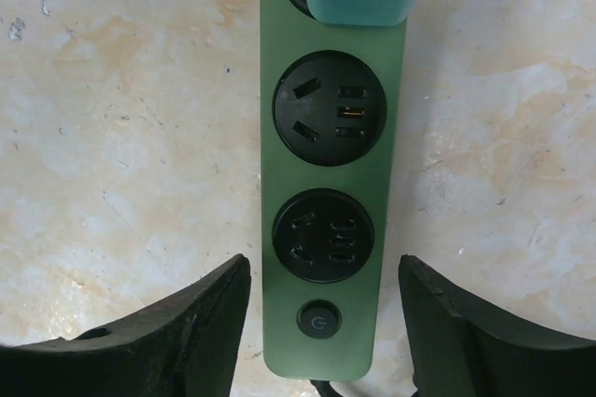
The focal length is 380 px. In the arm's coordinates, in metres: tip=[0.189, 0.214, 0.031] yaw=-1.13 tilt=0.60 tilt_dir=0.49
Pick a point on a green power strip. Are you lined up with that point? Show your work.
Green power strip: at (330, 217)
Going straight down, the gripper lands at: (327, 261)
Gap right in the picture ≈ 0.002 m
Gap up in the picture ≈ 0.022 m
Picture right, in the arm's axes = (cos(yaw), sin(yaw)) = (cos(-1.13), sin(-1.13)) = (0.427, -0.904)
Picture up, in the arm's axes = (-sin(yaw), cos(yaw)) = (0.904, 0.427)
Move = gap right × picture right + gap up × picture up = 0.002 × (0.427, -0.904) + 0.022 × (0.904, 0.427) = (0.021, 0.008) m
Goal = tip + move = (0.189, 0.214) + (0.021, 0.008) = (0.210, 0.222) m
Distance to move = √(0.021² + 0.008²) = 0.022 m
Lined up (within 0.02 m)? 0.022 ≥ 0.02, so no
